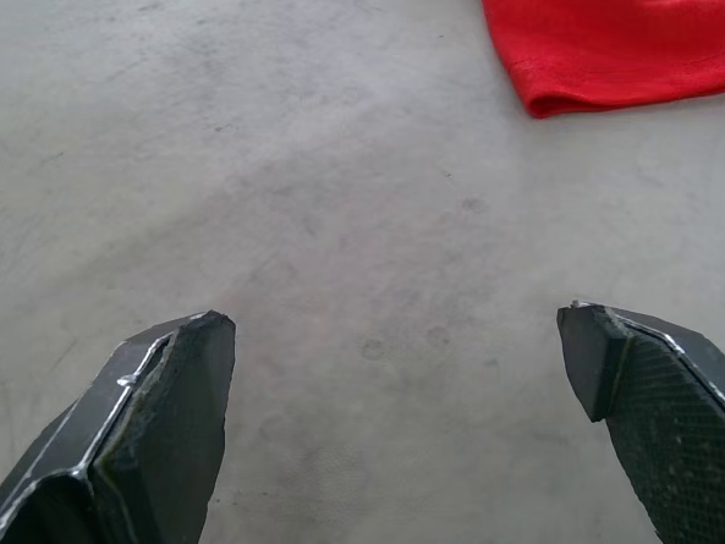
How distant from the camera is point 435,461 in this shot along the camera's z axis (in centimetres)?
10.7

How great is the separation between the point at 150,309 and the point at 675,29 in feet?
0.668

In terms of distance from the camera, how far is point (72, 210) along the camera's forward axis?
14.1cm

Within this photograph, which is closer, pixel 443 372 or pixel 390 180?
pixel 443 372

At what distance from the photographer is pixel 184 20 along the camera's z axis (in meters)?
0.189

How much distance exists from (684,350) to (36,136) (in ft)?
0.617

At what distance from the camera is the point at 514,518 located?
0.100 meters

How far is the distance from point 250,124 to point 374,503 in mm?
123

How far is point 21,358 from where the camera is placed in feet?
0.380

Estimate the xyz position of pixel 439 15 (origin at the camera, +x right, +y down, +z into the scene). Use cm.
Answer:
(3.1, -10.4, 19.2)

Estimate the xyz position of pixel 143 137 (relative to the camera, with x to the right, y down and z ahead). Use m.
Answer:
(-0.074, -0.045, 0.158)

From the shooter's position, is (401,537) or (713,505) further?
(401,537)

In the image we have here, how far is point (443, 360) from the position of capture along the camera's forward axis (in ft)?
0.390

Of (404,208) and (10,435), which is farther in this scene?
(404,208)

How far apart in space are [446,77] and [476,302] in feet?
0.303

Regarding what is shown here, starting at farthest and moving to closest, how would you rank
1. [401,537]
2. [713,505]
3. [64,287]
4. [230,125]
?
[230,125], [64,287], [401,537], [713,505]

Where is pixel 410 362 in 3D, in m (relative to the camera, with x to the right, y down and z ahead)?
(0.012, 0.022, 0.119)

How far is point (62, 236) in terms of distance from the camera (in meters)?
0.136

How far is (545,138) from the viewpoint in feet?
0.522

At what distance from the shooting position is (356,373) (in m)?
0.117

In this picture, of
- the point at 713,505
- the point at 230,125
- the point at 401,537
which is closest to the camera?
the point at 713,505

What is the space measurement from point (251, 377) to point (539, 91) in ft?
0.423

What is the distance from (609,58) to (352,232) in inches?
4.88
